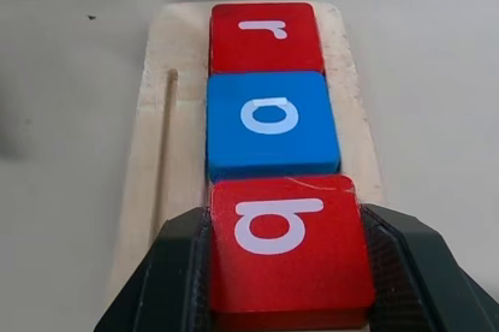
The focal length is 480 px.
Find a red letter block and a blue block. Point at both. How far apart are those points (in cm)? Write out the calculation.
Red letter block: pixel (291, 271), depth ≈ 8.6 cm
Blue block: pixel (271, 118), depth ≈ 11.7 cm
Offset in the image plane ≈ 3.1 cm
Depth offset = 11.7 - 8.6 = 3.1 cm
Distance = sqrt(offset in the image plane^2 + depth offset^2) = sqrt(3.1^2 + 3.1^2) = 4.4 cm
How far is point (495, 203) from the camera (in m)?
0.115
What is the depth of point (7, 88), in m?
0.137
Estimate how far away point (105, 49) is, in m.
0.147
